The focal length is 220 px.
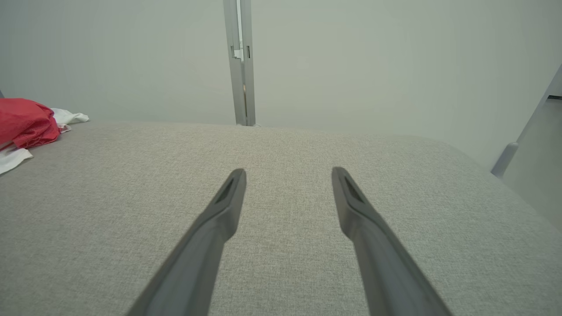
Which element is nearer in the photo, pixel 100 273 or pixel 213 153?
pixel 100 273

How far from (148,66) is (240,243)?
0.765 meters

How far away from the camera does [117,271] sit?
19.5 cm

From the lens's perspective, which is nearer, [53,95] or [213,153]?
[213,153]

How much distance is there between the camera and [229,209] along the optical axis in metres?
0.083

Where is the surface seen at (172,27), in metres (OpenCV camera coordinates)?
(-0.338, -0.405, 0.662)

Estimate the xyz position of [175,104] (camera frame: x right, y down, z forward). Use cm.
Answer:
(-38.5, -19.7, 79.1)

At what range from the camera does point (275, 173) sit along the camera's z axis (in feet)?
1.048

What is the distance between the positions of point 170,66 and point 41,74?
529mm

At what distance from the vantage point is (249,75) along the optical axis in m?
0.727

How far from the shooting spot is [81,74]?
75.5cm

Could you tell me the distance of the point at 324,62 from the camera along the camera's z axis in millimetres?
685

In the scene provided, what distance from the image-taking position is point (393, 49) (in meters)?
0.647

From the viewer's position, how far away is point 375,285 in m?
0.062

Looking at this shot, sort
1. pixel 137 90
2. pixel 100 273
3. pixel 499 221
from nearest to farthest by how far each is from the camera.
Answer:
1. pixel 100 273
2. pixel 499 221
3. pixel 137 90

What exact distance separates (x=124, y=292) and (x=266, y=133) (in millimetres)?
337

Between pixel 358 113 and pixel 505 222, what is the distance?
553 millimetres

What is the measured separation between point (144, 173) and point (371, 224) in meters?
0.327

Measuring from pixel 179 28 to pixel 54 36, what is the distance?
464 mm

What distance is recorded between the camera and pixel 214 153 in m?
0.361

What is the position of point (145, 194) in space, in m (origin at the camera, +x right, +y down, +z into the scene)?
(-0.172, 0.047, 0.273)

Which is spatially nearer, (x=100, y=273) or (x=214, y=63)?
(x=100, y=273)

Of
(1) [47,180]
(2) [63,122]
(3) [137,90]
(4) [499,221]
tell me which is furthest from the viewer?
(3) [137,90]
